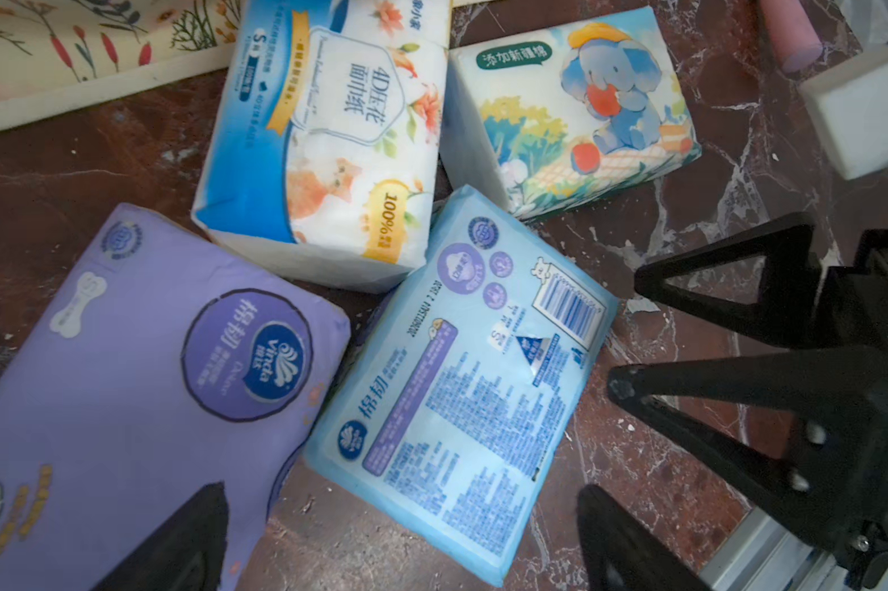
With 12 o'clock as straight ahead, which is closer to the direction of the purple pack at pixel column 145, row 418 for a viewer at the camera looking where it looks: 3 o'clock or 9 o'clock?
=> 9 o'clock
Would 'it's to the right of the purple pack at pixel column 145, row 418' be a correct hint for locating the blue-green tissue pack at pixel column 463, row 379 in this photo?
=> Yes
